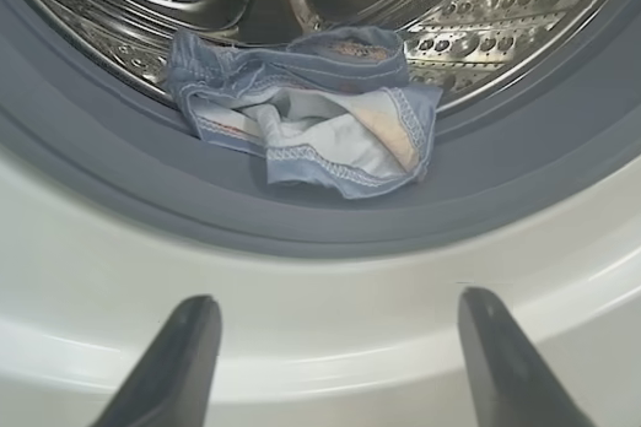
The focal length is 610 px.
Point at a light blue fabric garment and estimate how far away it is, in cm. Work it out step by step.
Pixel: (314, 106)
Opposite edges: (185, 117), (434, 110)
Apparent size = √((434 − 185)² + (117 − 110)²) = 249 px
Real size ≈ 10.9 cm
Depth = focal length × real size ÷ apparent size = 610 × 10.9 ÷ 249 = 26.7 cm
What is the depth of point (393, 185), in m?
0.26
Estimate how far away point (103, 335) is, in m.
0.25
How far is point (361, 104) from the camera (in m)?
0.27
